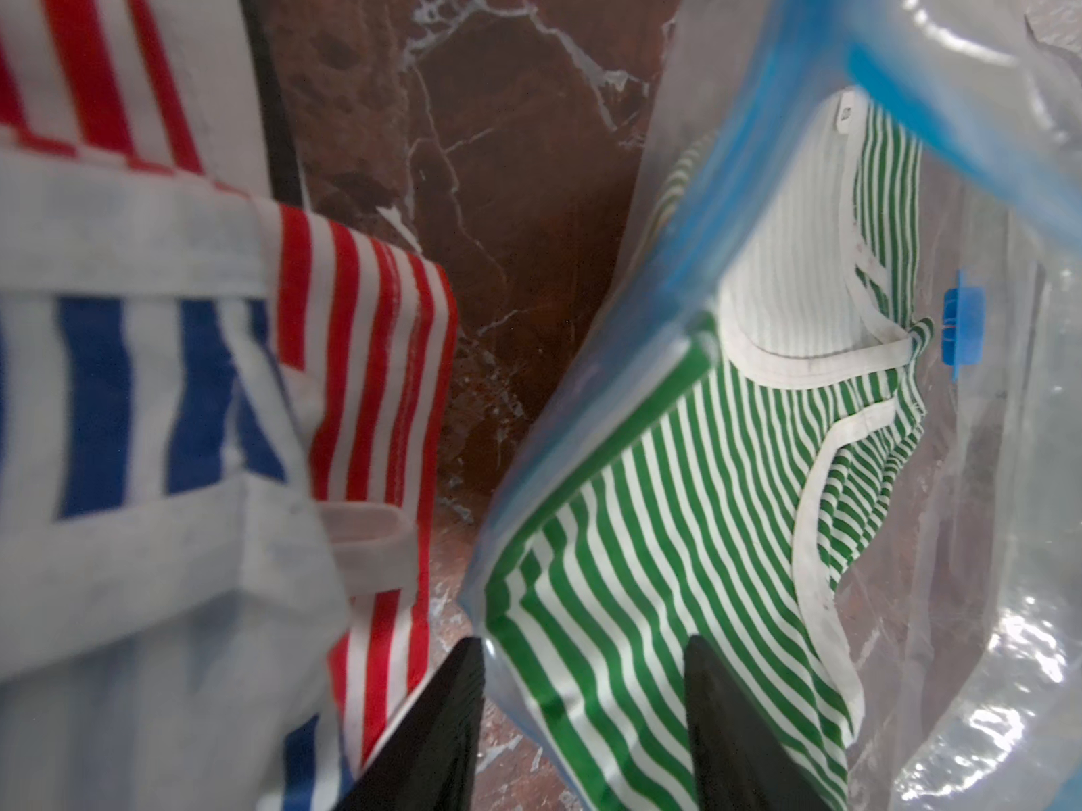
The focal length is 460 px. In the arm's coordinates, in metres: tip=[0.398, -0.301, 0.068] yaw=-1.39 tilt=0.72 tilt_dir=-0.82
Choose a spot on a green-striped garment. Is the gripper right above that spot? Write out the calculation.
Green-striped garment: pixel (652, 555)
Where the gripper would land: (495, 582)
Gap right in the picture ~ 0.057 m
Gap up in the picture ~ -0.006 m (measured in the arm's xy plane; from this camera angle, the point appears above the landing spot)
Picture right, in the arm's axes = (cos(yaw), sin(yaw)) = (cos(-1.39), sin(-1.39)) = (0.180, -0.984)
Picture up, in the arm's axes = (-sin(yaw), cos(yaw)) = (0.984, 0.180)
Move = gap right * picture right + gap up * picture up = 0.057 * (0.180, -0.984) + (-0.006) * (0.984, 0.180) = (0.004, -0.057) m
Goal = tip + move = (0.398, -0.301) + (0.004, -0.057) = (0.402, -0.358) m
Length of the move = sqrt(0.004**2 + (-0.057)**2) = 0.057 m
Lined up (within 0.02 m)? 0.057 >= 0.02, so no
